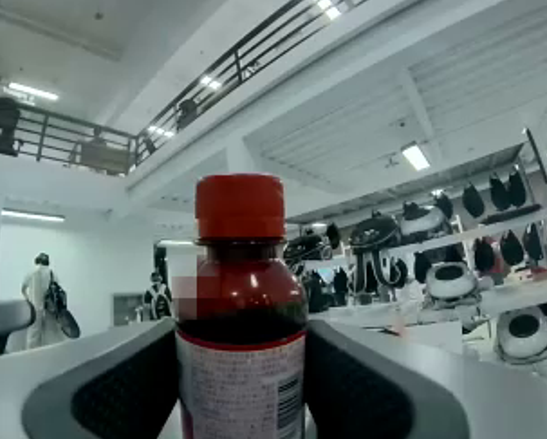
> what's the real distance the spot at pixel (318, 163) to the spot at pixel (443, 109)
Approx. 1.85 m
> How far are the spot at pixel (109, 100) and the spot at pixel (190, 150) from each other?
Approx. 4.34 m
> Estimate the camera's range to the spot at pixel (143, 201).
Approx. 3.87 m
> Is the spot at pixel (486, 154) out past 3.3 m from the camera?
Nope
> Give the depth of the spot at pixel (443, 109) relative to the camera.
Approx. 2.84 m
> Which lies at the greater depth: the spot at pixel (318, 163) or the spot at pixel (109, 100)?
The spot at pixel (109, 100)
> Judging from the image, how far is the spot at pixel (486, 154) from the spot at pixel (143, 201)?
Approx. 4.08 m
